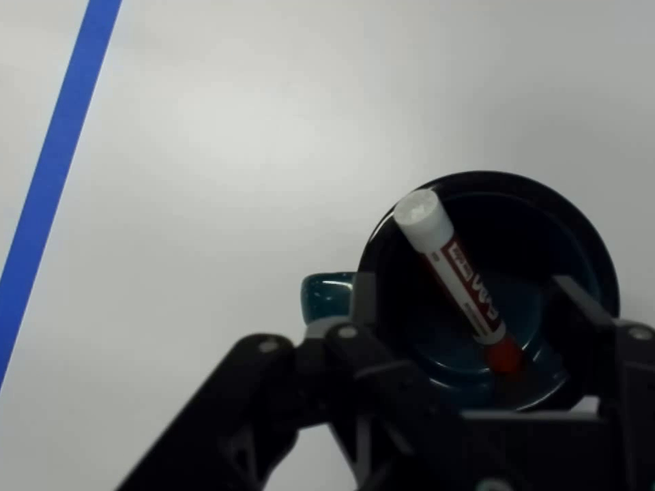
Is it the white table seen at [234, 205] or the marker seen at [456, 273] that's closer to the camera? the marker
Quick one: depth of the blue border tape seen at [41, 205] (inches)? 13.5 inches
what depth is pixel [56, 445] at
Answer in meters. 0.322 meters
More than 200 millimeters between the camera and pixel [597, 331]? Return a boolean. false
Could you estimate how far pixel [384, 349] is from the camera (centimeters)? 11.5 centimeters
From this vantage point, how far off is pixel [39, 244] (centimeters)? 34.0 centimeters
